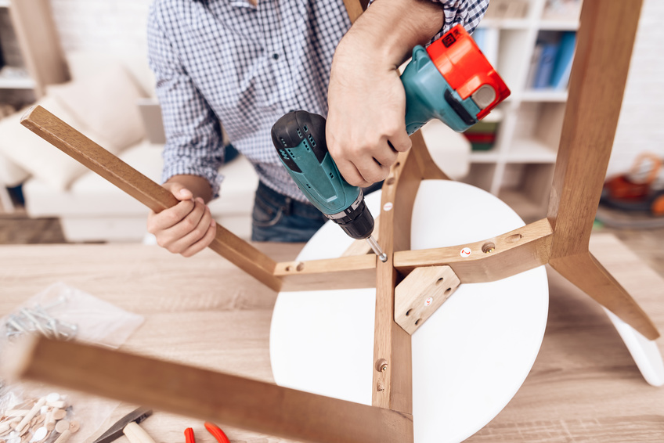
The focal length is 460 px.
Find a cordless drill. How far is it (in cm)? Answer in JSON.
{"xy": [427, 98], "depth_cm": 44.4}
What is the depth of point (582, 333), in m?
0.594
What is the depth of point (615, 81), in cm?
36.8
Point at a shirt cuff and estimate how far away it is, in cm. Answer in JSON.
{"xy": [193, 171], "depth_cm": 75.4}
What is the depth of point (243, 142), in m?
0.833
